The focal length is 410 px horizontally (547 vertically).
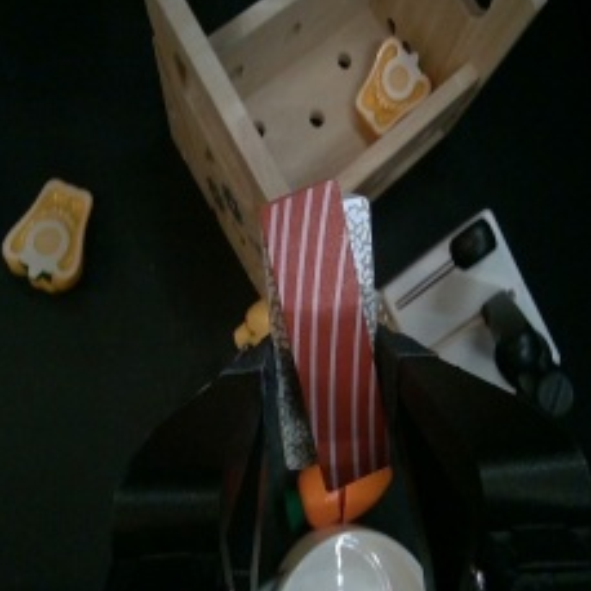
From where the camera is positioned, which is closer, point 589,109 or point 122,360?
point 122,360

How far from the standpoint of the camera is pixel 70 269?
0.949 ft

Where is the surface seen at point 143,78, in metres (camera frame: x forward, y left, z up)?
(0.345, 0.128, 0.137)

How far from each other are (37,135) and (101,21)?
0.305 ft

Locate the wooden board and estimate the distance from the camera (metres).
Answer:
(334, 68), 0.353 metres

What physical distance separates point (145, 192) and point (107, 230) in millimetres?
37

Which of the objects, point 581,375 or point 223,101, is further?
point 581,375

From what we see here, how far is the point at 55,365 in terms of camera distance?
11.55 inches

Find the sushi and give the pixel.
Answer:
[323, 331]

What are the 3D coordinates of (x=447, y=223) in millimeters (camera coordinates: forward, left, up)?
(362, -137, 49)

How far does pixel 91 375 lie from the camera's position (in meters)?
0.296

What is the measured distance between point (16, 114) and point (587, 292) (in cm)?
51.0

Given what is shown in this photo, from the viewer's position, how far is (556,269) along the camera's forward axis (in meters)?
0.375

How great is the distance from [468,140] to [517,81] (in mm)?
87

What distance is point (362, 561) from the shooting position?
244 mm

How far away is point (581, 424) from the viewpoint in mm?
349

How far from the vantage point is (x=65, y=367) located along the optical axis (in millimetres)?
294

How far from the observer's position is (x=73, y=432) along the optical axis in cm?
28.7

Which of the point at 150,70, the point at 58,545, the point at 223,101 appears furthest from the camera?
the point at 150,70
